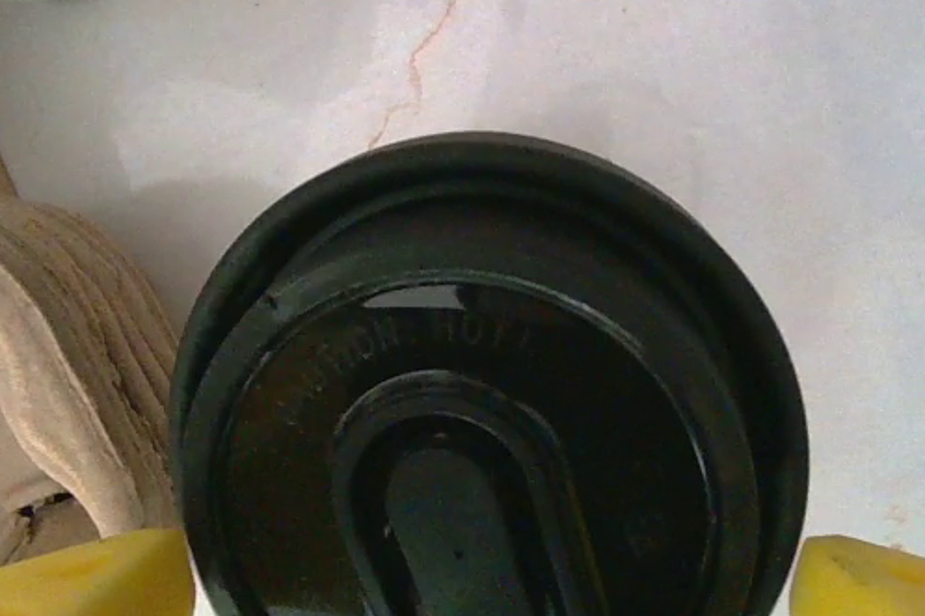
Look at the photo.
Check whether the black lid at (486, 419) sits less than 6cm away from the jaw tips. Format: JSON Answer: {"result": true}
